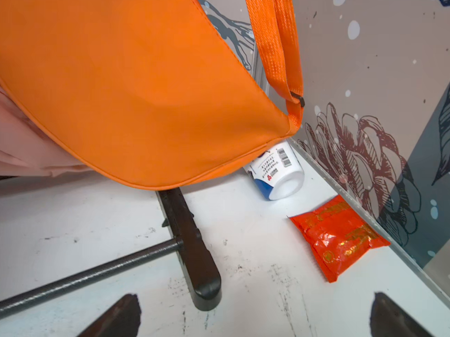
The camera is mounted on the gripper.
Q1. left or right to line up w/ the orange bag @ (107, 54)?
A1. Left.

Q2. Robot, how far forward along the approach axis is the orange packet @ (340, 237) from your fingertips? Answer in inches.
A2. 5.9 inches.

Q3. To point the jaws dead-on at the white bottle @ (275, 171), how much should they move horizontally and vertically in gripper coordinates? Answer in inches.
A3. Right: 1.0 inches, down: 1.8 inches.

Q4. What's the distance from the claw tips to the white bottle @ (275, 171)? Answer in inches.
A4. 8.4 inches.

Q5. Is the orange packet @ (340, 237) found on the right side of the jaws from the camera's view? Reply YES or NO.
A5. YES.

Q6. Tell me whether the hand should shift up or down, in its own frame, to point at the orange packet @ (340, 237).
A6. Down.

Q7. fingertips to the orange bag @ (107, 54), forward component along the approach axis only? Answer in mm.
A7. 128 millimetres.

